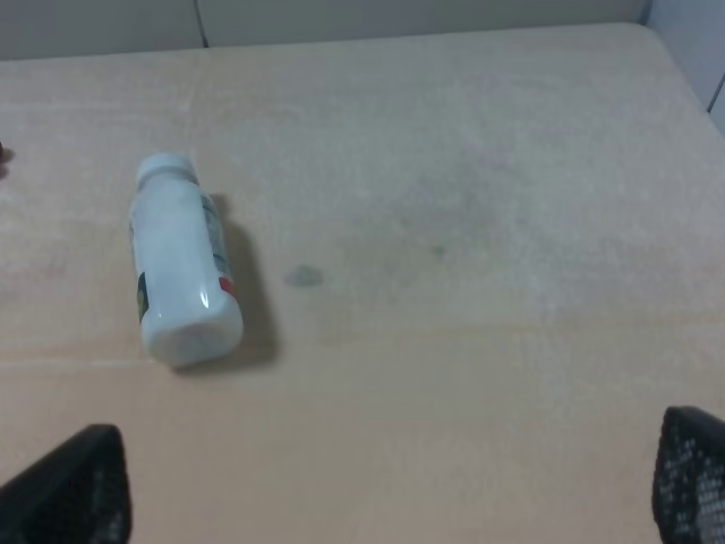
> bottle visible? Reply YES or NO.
YES
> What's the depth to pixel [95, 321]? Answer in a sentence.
Measured from the camera, pixel [95, 321] is 0.438 meters away.
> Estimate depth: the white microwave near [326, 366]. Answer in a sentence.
There isn't a white microwave in this view.
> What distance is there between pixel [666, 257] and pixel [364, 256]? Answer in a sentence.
distance from pixel [666, 257] to pixel [364, 256] is roughly 0.207 meters
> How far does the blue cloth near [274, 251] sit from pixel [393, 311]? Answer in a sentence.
This photo doesn't show any blue cloth.
